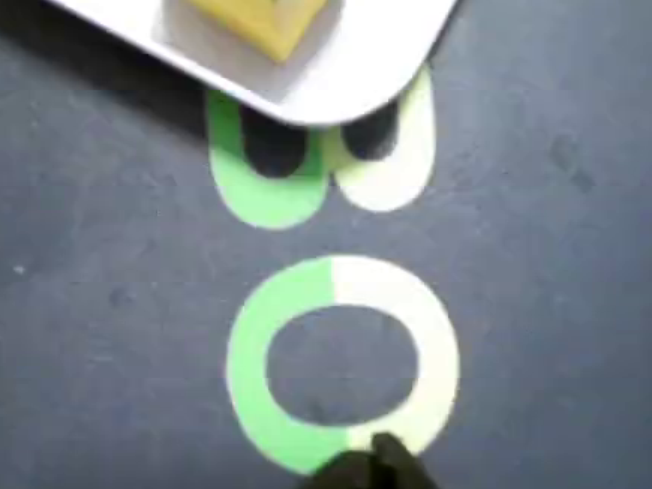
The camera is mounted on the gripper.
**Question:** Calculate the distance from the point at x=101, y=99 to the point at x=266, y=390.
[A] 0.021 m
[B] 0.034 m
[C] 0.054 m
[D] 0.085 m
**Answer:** [C]

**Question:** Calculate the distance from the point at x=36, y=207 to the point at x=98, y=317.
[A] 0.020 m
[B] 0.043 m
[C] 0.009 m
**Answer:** [A]

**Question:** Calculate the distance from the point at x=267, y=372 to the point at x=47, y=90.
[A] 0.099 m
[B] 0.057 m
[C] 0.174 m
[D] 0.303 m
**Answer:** [B]

